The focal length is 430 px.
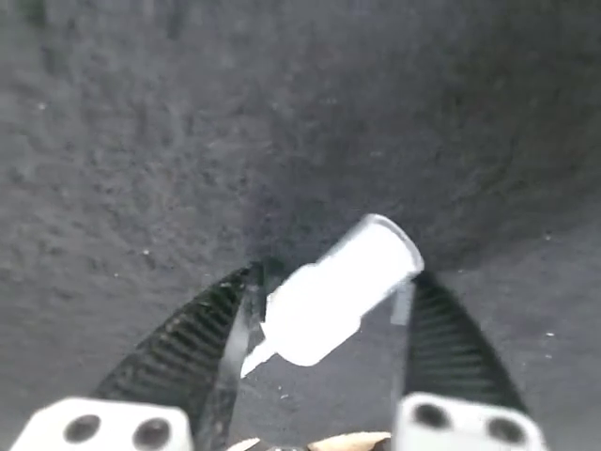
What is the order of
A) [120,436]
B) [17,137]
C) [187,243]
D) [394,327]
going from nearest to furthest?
[120,436], [17,137], [187,243], [394,327]

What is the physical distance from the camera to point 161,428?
0.076 meters

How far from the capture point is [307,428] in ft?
0.624

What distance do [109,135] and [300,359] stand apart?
3.06 inches

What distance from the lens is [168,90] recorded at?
9.1 cm

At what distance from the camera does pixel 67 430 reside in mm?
75

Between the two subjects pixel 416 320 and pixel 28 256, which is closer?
pixel 416 320

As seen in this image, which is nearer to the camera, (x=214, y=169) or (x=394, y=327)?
(x=214, y=169)

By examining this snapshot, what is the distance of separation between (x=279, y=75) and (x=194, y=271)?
65 mm

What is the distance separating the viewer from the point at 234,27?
0.271 ft

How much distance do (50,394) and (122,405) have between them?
124 mm

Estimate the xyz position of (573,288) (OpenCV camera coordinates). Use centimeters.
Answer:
(8.3, 2.0, 12.7)

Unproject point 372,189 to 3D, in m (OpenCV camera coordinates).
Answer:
(0.019, -0.008, 0.106)

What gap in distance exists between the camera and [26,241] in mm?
121

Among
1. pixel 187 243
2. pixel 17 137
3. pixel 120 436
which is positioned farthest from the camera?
pixel 187 243

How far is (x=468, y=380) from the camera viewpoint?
8.6cm

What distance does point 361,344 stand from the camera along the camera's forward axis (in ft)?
0.487

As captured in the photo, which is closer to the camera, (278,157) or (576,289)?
(278,157)

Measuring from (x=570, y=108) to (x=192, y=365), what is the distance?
98 millimetres

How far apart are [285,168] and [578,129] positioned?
6.6cm

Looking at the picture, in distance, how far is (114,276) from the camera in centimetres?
12.9

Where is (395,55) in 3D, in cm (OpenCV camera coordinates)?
(2.0, -3.3, 8.5)
